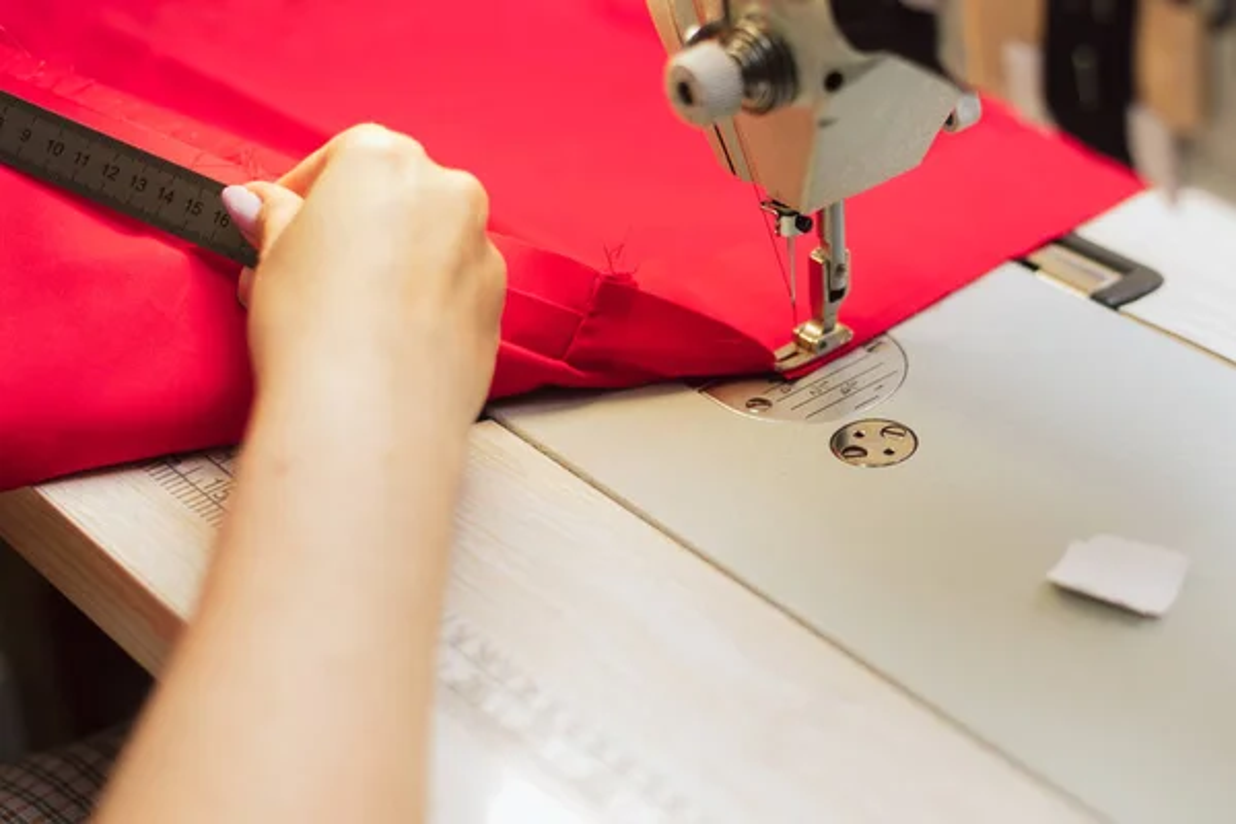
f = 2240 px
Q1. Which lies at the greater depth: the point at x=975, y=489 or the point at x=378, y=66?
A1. the point at x=378, y=66

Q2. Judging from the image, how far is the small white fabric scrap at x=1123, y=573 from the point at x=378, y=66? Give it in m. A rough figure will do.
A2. 0.44 m

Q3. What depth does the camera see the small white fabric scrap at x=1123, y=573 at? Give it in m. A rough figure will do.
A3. 0.68 m

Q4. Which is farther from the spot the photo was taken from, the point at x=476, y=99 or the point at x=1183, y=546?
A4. the point at x=476, y=99

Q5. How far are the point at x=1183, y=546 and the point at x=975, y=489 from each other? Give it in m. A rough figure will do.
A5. 0.07 m

